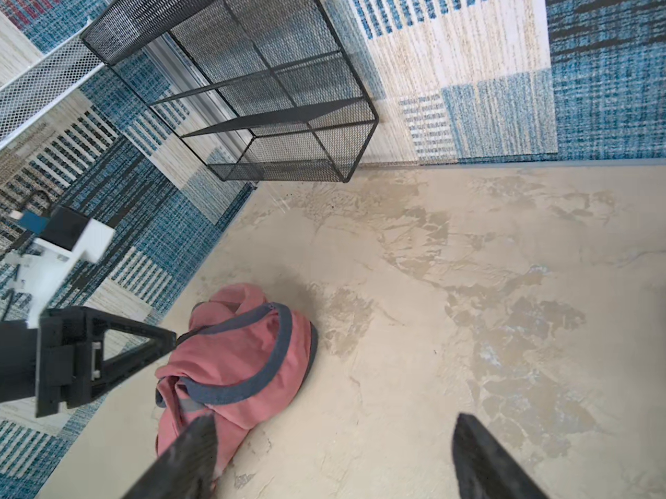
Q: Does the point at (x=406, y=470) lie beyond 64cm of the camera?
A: no
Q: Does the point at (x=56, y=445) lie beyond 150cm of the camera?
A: no
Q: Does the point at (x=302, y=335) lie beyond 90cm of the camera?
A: no
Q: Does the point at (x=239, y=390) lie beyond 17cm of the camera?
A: yes
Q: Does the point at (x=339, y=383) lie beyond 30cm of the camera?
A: yes
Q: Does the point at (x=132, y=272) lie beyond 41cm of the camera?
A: yes
